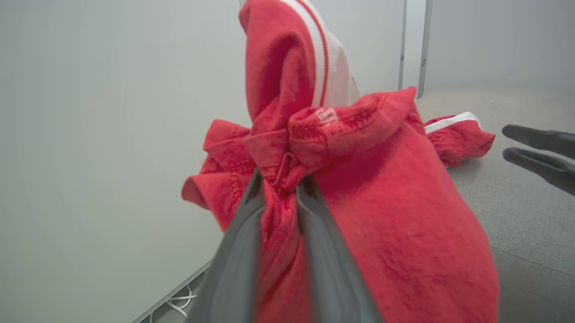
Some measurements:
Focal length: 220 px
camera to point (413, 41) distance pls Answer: Approximately 1.203 m.
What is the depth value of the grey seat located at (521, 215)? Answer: Approximately 0.330 m.
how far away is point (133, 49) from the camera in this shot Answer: Approximately 0.441 m.
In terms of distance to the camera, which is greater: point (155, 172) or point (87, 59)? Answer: Point (155, 172).
